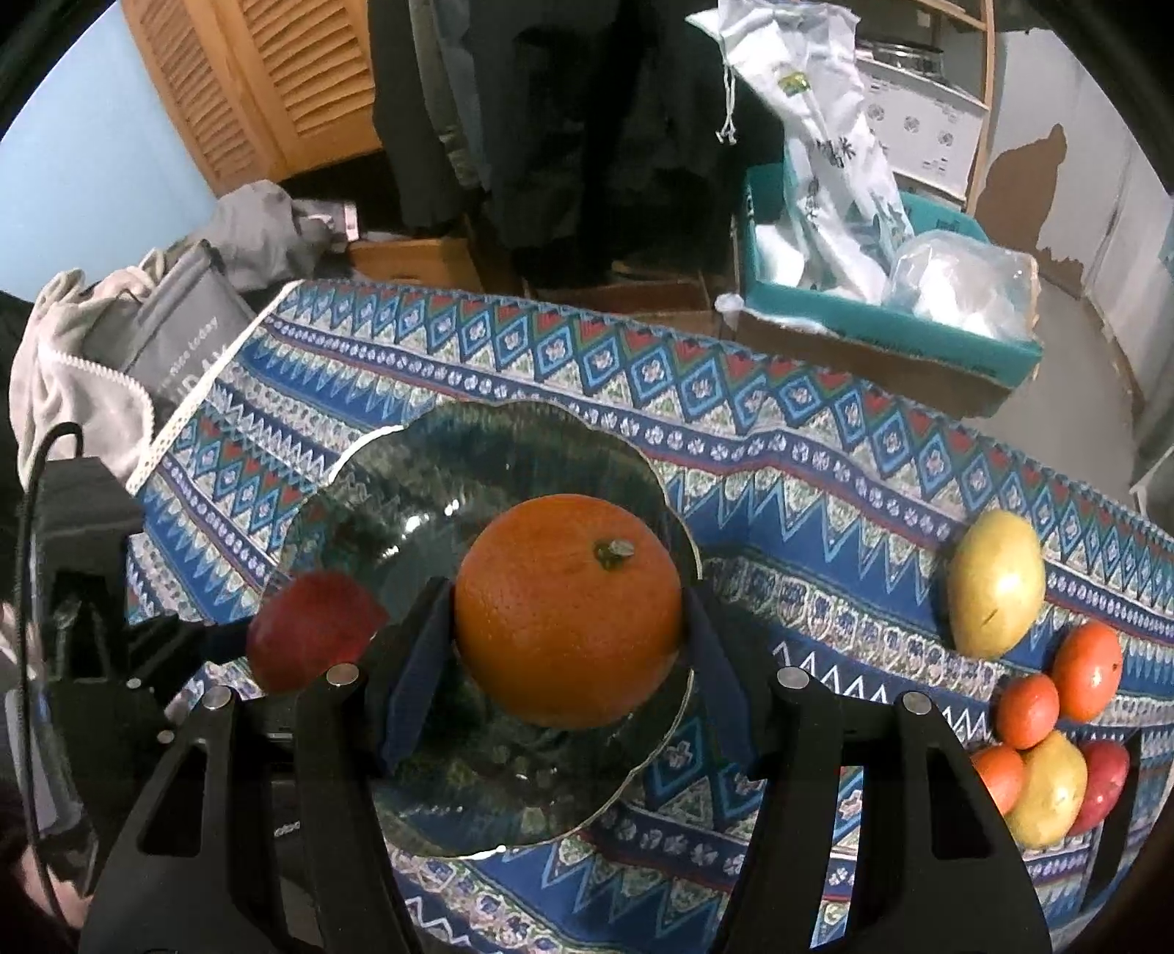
**Question:** If the frame stays fixed, which way must the picture move to put the teal crate at (874, 326) in the centre, right or left?
**Answer:** left

**Question:** Taking min over x of the image's centre point and the teal crate at (874, 326), which would be picked, the object or the centre?
**Answer:** the centre

**Question:** Suppose I mirror this picture across its horizontal axis. Would the patterned cloth at (821, 492) then appear on the right or left?
**Answer:** right

